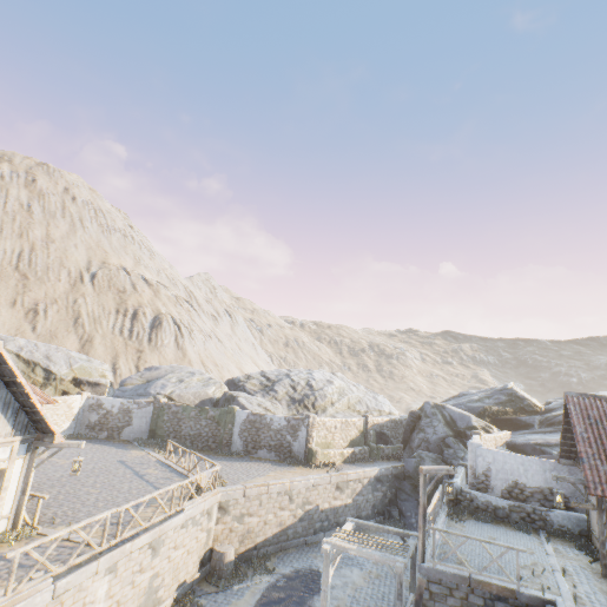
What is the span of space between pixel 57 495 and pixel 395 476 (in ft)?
66.7

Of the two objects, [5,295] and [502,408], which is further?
[5,295]

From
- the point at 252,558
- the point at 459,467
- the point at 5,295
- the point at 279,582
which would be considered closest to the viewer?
the point at 279,582

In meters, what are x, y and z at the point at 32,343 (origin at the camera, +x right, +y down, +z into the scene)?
(-22.74, 3.32, 33.70)

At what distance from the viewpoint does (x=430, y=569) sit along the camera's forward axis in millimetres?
12742

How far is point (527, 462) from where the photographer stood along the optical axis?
17.8 m

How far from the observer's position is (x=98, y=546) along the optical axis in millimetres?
12866

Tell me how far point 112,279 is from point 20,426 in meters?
60.7

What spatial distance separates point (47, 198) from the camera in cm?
7727

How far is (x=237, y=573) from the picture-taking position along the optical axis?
59.3 ft

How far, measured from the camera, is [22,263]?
60.0m

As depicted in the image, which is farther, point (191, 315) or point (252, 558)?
point (191, 315)

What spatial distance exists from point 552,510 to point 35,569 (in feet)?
63.2

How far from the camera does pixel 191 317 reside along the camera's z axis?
240ft

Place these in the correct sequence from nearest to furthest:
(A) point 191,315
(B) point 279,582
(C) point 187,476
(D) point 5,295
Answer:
(B) point 279,582
(C) point 187,476
(D) point 5,295
(A) point 191,315

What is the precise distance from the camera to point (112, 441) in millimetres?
29633

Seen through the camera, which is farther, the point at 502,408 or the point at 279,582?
the point at 502,408

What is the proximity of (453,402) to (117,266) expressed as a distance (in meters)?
63.1

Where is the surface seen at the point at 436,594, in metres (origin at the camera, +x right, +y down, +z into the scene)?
(4.42, 9.54, 12.62)

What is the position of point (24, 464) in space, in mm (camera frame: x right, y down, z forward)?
(-9275, 5371, 13580)

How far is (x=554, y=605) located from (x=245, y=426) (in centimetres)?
2075

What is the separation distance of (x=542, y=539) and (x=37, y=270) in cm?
6921

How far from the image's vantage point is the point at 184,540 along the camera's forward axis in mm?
16530
